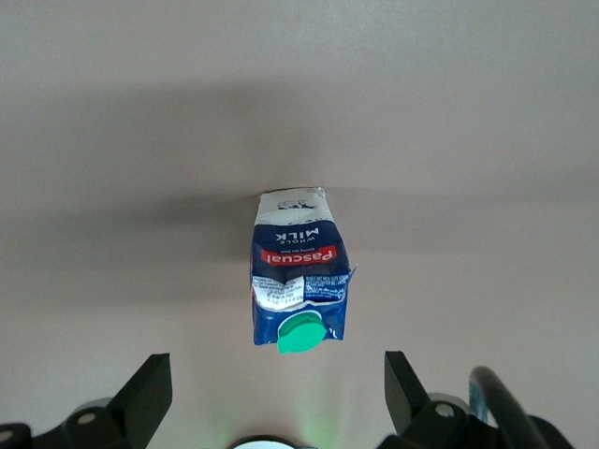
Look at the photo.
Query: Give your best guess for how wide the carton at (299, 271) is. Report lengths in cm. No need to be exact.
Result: Approximately 7 cm
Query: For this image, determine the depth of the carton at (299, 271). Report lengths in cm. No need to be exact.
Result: Approximately 25 cm
